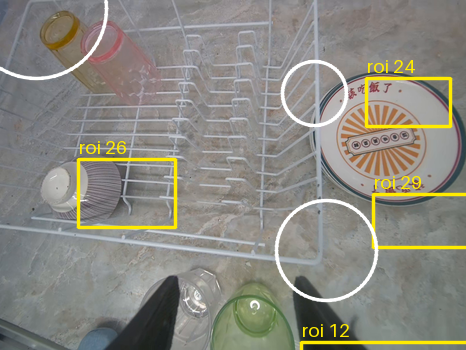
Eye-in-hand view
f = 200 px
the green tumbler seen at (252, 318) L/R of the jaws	right
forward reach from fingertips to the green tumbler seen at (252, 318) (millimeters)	55
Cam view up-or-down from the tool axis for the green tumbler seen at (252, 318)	down
